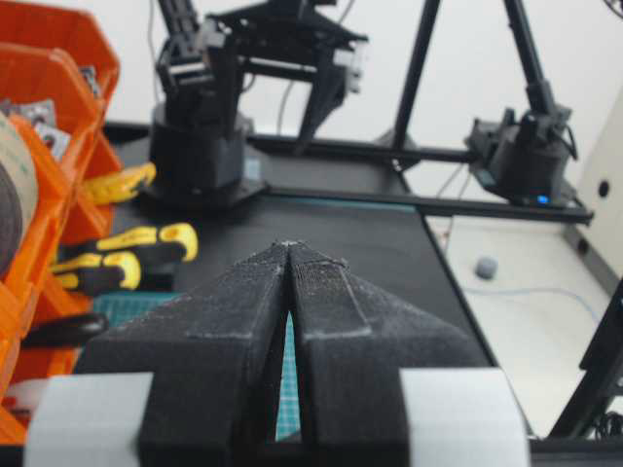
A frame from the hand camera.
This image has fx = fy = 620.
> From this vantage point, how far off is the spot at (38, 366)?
38.9 cm
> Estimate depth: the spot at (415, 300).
65.3 cm
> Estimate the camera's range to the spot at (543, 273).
193.6 cm
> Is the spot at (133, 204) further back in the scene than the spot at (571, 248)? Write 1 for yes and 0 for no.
0
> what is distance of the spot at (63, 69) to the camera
47.9 cm
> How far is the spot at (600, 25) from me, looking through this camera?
176.0 cm
